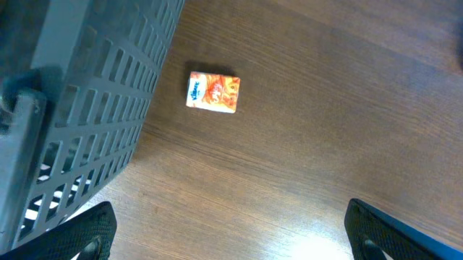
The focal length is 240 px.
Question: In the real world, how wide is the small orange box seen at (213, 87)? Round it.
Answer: roughly 0.07 m

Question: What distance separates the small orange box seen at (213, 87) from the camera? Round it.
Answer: Roughly 0.35 m from the viewpoint.

